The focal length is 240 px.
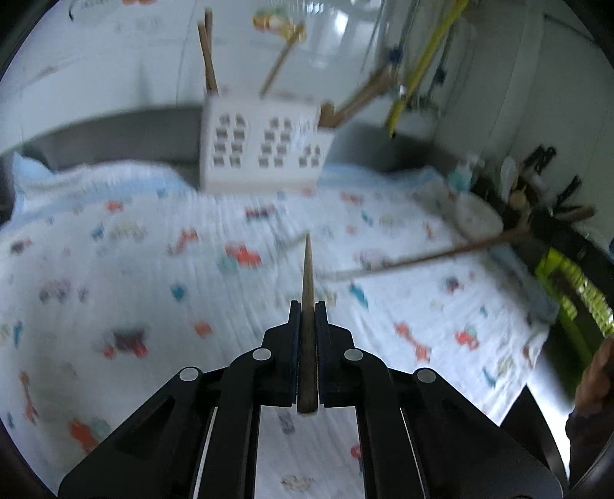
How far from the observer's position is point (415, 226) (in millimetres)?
381

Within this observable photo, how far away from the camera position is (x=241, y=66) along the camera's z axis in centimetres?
28.2

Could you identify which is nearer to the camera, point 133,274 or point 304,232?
point 133,274

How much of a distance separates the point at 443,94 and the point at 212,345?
0.726m

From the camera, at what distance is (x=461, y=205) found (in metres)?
0.411

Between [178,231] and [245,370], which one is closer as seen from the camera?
[245,370]

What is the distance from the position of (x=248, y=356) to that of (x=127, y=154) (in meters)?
0.376

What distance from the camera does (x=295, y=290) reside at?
8.69 inches

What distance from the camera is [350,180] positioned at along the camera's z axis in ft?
1.498

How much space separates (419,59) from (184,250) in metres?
0.600

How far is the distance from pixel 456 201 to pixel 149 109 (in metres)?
0.594

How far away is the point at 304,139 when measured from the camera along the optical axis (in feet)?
0.991

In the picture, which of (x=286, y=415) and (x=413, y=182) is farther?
(x=413, y=182)

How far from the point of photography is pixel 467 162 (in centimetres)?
45.3

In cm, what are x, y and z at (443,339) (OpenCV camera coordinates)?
(14.7, 10.0, 21.5)

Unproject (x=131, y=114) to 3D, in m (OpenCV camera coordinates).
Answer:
(-0.265, -0.199, 0.234)

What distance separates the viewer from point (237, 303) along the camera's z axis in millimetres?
194
